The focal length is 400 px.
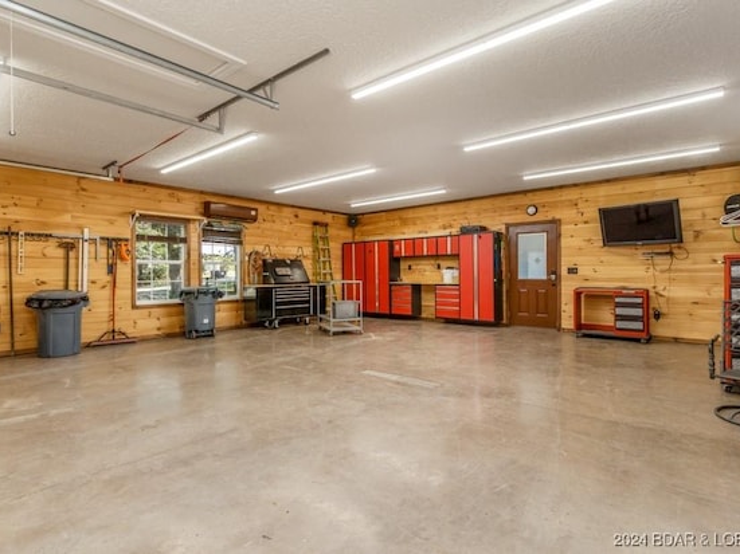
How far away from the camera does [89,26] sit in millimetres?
2602

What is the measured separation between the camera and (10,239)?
562 cm

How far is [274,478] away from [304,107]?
3269 millimetres

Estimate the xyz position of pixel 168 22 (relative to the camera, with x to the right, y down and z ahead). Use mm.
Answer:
(-1313, -1662, 2560)

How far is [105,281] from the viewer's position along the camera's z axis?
6.47 meters

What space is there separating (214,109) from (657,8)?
366 cm

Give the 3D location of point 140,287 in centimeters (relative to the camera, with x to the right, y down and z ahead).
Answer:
(-408, 19, 697)

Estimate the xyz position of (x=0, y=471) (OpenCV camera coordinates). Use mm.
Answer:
(-2184, 1151, 2311)

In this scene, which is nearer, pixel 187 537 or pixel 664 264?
pixel 187 537

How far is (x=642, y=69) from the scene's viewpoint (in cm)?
323

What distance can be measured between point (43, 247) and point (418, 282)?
7.28m

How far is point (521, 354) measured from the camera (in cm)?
550

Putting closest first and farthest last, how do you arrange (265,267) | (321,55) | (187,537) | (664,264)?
1. (187,537)
2. (321,55)
3. (664,264)
4. (265,267)

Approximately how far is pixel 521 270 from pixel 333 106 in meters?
5.70

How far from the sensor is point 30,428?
2954 millimetres

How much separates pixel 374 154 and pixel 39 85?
3617 mm

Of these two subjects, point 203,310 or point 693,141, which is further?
point 203,310

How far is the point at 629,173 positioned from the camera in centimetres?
661

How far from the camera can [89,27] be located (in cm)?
262

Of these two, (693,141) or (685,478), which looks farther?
(693,141)

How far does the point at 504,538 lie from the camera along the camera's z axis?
171 cm

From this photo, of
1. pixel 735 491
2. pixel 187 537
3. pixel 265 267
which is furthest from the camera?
pixel 265 267

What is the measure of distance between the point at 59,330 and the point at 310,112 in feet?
15.4
